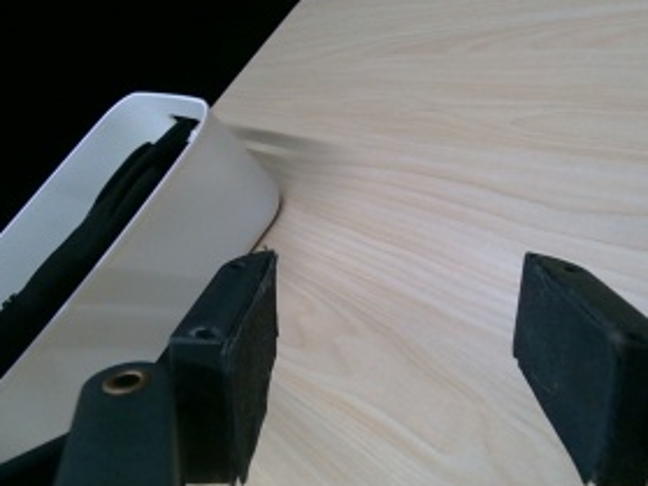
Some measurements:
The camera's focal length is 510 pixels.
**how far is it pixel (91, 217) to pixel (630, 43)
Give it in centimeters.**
35.3 cm

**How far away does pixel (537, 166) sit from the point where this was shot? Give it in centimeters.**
28.1 cm

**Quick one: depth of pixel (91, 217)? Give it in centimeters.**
34.1 cm

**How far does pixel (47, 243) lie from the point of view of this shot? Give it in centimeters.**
46.8 cm

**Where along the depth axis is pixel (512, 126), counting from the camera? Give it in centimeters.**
30.8 cm

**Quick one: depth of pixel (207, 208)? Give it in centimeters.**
34.6 cm

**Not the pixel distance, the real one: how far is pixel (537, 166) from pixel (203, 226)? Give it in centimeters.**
21.6 cm

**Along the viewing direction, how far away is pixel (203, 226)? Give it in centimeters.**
34.9 cm

